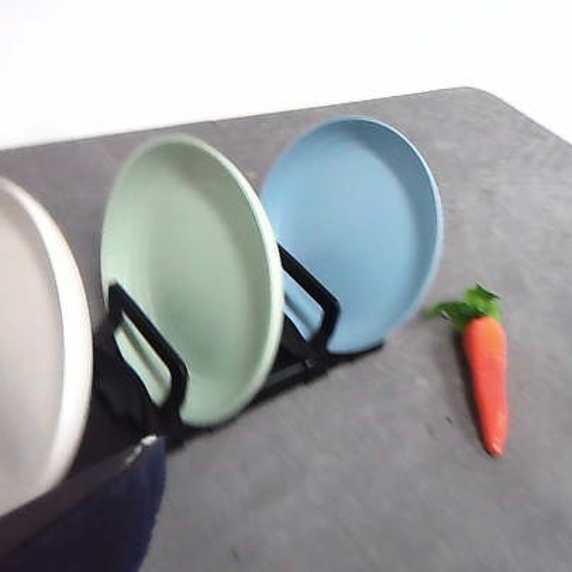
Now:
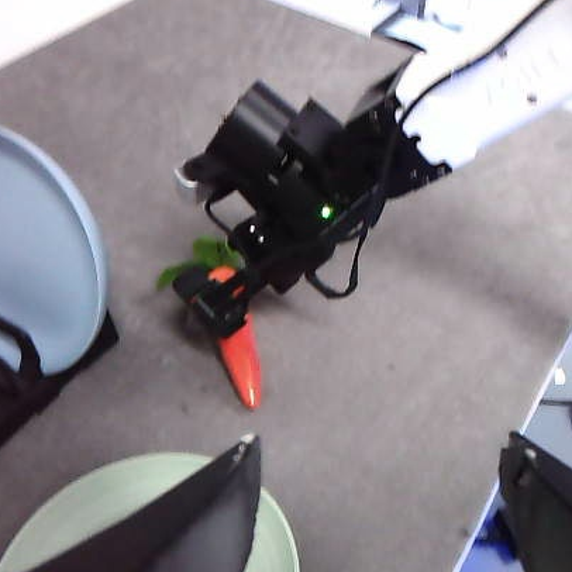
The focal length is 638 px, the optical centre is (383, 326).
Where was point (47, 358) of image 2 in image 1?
[336, 337]
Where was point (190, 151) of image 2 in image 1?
[463, 219]
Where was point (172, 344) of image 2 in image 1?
[427, 370]
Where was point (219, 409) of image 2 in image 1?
[461, 443]
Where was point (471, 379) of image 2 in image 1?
out of view
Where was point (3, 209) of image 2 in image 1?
[351, 202]
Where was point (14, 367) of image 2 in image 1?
[307, 333]
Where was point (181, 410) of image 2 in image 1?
[427, 431]
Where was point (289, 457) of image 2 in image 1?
[523, 513]
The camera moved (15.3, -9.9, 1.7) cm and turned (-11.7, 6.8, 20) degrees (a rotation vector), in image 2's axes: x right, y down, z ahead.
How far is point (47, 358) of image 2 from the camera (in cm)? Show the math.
In image 1: (336, 337)
Lens distortion: small
Without the rotation = (336, 337) rotated by (11.7, -6.8, -20) degrees = (243, 237)
Shift in x = 243 - 47 = 196 px
Pixels from centre = 243 - 383 = -140 px
Depth = (focal length × move right - pixels from centre × move ahead) / shift = (638 × 15.3 - (-140) × 1.7) / 196 = (9761.4 - (-238)) / 196 = 9999.4 / 196 = 51.0 cm
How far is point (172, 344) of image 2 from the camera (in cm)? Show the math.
In image 1: (427, 370)
Lens distortion: small
Without the rotation = (427, 370) rotated by (11.7, -6.8, -20) degrees = (342, 237)
Shift in x = 342 - 172 = 170 px
Pixels from centre = 342 - 383 = -41 px
Depth = (focal length × move right - pixels from centre × move ahead) / shift = (638 × 15.3 - (-41) × 1.7) / 170 = (9761.4 - (-69.7)) / 170 = 9831.1 / 170 = 57.8 cm
